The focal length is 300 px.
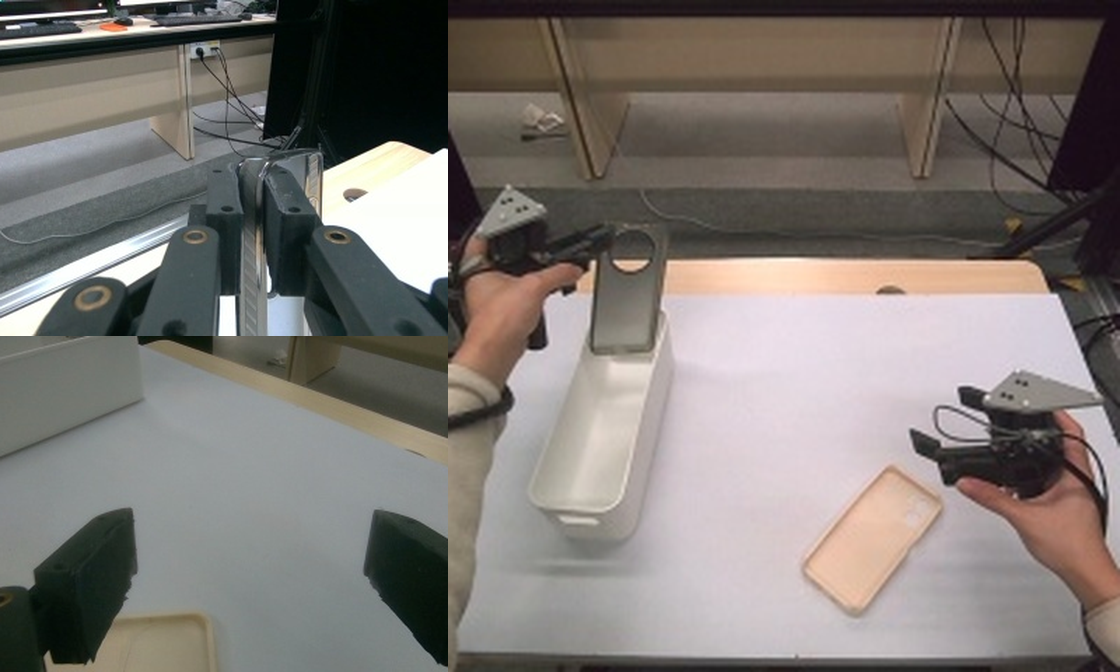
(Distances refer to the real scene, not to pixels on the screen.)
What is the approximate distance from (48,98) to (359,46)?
1329 mm

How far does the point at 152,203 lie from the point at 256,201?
1.491 m

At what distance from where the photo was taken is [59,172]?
1780mm

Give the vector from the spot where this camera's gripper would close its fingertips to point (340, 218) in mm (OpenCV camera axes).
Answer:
(156, 65, 315)

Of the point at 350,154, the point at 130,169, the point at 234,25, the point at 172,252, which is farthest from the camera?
the point at 130,169

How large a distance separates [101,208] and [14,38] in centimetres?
81.5

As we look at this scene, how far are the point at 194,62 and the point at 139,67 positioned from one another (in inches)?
11.36

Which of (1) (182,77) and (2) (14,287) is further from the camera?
(1) (182,77)

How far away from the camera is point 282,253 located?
77 millimetres

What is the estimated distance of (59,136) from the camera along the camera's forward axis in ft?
4.655

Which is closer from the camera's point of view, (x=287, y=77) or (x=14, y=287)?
(x=14, y=287)

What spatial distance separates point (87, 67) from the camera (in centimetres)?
132.8

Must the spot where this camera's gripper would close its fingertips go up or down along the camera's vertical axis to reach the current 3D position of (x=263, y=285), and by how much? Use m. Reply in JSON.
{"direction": "down", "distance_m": 0.028}

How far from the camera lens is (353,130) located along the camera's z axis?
1382 mm

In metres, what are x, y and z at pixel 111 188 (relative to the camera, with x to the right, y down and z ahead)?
(-0.613, 0.111, 1.649)

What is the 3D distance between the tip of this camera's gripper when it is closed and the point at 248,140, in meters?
1.941

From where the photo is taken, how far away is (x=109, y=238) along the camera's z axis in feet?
4.395

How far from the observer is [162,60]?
1.485 m

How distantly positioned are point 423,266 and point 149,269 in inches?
13.12

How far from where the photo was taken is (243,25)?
1.148 m

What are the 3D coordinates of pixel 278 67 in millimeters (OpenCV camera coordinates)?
(252, -469, 1425)

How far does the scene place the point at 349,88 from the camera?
133.3 centimetres

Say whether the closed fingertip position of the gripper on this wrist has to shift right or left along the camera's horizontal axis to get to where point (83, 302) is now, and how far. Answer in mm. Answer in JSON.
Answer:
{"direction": "left", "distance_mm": 33}

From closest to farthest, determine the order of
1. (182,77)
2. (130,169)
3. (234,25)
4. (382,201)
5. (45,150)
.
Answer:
(382,201) < (234,25) < (182,77) < (130,169) < (45,150)

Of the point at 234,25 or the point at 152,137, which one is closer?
the point at 234,25

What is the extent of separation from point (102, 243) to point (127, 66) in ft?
2.665

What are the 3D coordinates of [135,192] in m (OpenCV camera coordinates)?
(-0.473, 0.130, 1.614)
